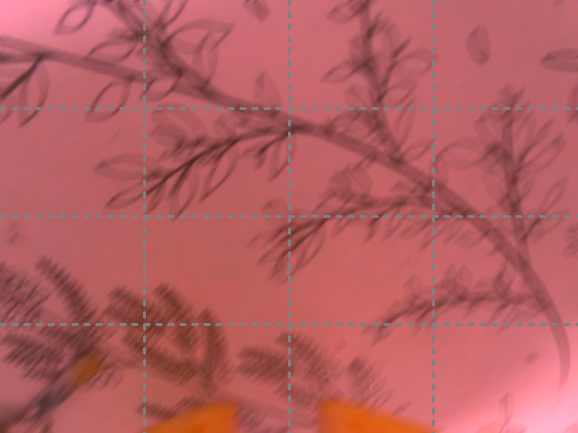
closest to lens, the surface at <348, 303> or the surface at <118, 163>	The surface at <118, 163>
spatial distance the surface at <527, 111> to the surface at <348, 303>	2 inches
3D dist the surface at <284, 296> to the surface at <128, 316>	1 inch
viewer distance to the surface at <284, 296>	3 inches
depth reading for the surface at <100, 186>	3 inches
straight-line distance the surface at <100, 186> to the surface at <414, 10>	2 inches
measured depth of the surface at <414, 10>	3 inches
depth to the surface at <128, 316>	3 inches
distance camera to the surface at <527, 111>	3 inches
